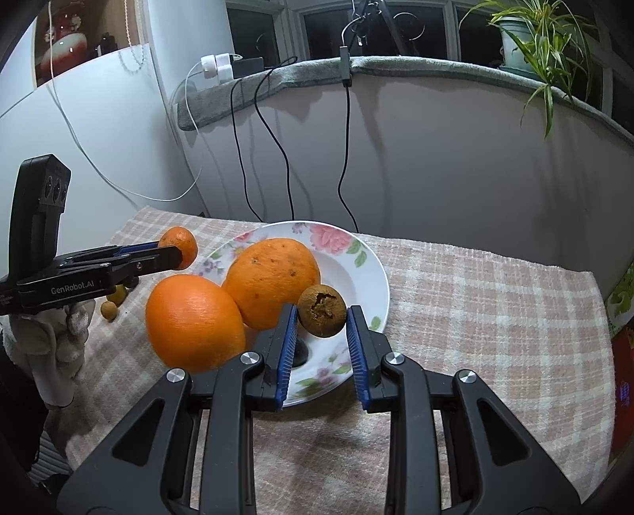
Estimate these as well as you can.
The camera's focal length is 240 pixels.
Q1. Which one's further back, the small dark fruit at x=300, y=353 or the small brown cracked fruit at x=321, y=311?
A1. The small dark fruit

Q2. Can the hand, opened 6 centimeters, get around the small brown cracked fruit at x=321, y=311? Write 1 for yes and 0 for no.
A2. 1

